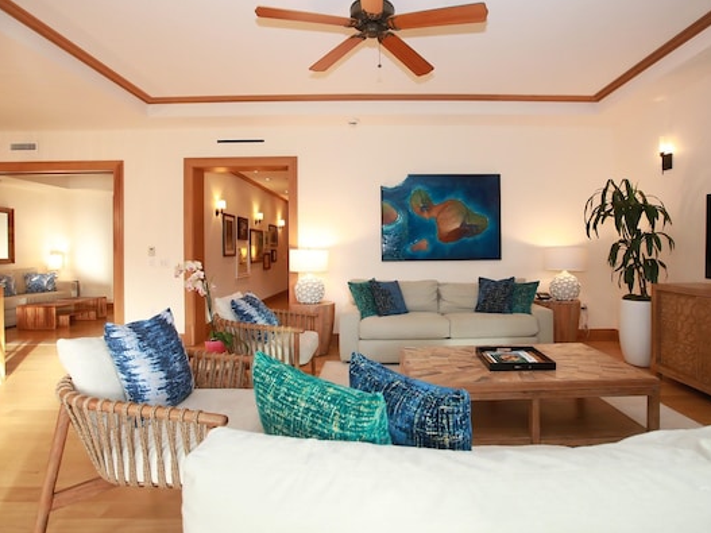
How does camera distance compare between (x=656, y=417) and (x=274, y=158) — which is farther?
(x=274, y=158)

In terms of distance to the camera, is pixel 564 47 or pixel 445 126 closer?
pixel 564 47

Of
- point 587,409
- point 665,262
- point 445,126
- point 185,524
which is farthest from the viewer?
point 445,126

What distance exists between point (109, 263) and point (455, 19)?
8.78 meters

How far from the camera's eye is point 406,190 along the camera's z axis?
5128 mm

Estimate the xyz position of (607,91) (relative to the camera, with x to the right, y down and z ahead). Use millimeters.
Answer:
(2688, -1866, 4280)

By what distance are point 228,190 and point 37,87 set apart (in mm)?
3375

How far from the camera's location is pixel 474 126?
5072mm

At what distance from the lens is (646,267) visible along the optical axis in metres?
3.83

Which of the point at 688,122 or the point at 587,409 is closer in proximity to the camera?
the point at 587,409

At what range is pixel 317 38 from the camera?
3.36m

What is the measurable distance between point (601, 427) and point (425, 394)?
2.22 m

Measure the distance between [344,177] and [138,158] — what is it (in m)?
2.56

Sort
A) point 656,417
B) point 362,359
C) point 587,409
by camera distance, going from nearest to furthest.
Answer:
point 362,359 → point 656,417 → point 587,409

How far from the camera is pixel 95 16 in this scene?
3136 millimetres

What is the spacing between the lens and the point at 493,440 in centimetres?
245

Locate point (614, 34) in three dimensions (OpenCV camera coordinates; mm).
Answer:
(2051, -1835, 3176)

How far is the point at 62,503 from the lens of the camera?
5.36 feet

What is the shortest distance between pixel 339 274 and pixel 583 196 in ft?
10.5

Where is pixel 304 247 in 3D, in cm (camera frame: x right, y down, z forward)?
(-63, -24, 527)

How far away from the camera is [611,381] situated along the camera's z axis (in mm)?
2264

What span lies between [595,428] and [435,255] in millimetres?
2837

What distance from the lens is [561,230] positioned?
200 inches
